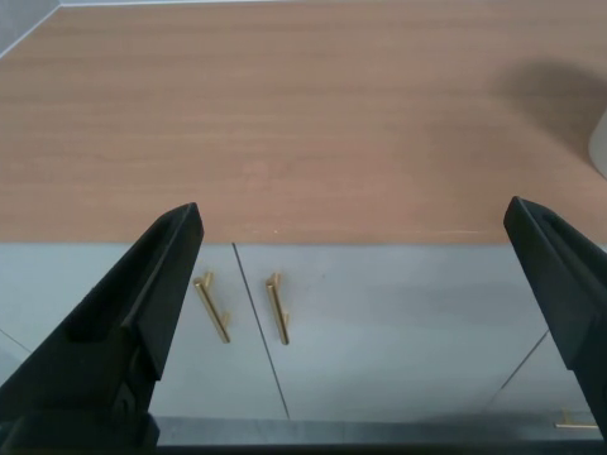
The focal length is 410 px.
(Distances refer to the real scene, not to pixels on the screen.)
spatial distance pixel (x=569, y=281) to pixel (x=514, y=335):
54.0 centimeters
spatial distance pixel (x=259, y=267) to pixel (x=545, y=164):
32.7 centimeters
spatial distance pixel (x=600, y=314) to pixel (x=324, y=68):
55.5 centimeters
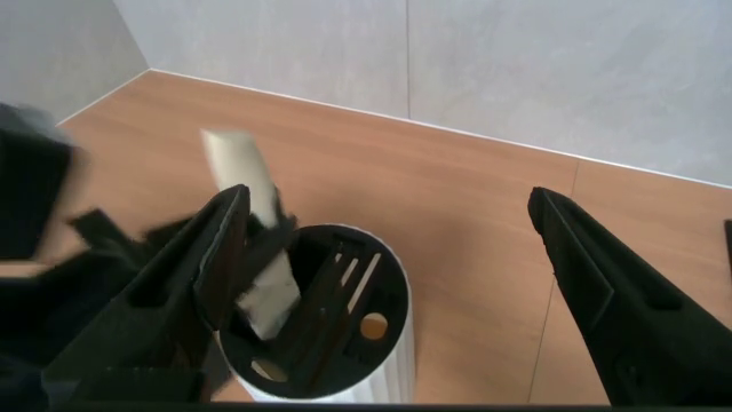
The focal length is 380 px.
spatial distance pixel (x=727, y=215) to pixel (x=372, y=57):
58.0 centimeters
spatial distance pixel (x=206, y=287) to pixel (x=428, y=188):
53.7 centimeters
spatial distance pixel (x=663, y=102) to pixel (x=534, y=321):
35.2 centimeters
